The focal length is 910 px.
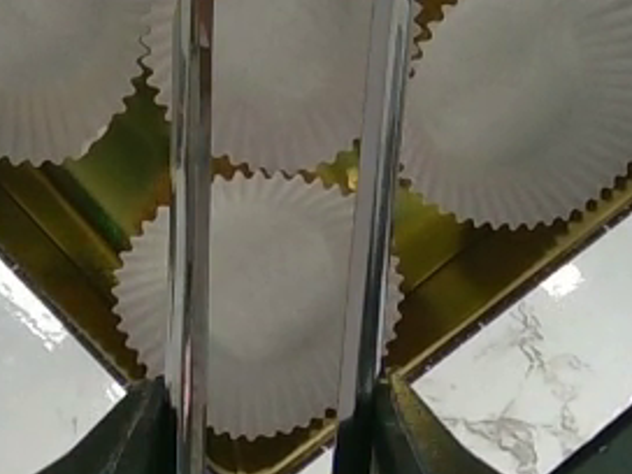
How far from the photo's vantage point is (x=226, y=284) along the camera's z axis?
24.5cm

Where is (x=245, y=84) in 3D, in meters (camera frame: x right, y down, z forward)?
(-0.018, -0.038, 0.233)

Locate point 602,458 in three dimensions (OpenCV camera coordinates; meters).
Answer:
(0.098, 0.076, 0.313)

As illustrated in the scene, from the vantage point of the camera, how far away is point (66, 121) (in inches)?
9.04

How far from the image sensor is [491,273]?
0.25m

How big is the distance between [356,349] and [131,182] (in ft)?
0.40

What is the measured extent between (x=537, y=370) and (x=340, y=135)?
0.12 metres

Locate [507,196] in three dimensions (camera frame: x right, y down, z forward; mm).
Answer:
(52, -11, 250)

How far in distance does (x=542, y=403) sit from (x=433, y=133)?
0.371ft

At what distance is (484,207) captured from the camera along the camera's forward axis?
0.25 m

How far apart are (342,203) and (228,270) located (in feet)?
0.12

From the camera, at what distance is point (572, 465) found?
1.026 ft

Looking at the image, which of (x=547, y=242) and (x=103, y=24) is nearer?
(x=103, y=24)

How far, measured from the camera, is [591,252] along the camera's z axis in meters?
0.29

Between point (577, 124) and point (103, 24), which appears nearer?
point (103, 24)

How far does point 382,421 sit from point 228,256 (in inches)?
4.87

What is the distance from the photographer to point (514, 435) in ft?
1.01

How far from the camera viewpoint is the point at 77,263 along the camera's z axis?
24.1 centimetres

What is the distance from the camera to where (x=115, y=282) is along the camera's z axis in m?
0.24

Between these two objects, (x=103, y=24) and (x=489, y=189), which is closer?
(x=103, y=24)

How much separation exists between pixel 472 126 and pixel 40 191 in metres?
0.12
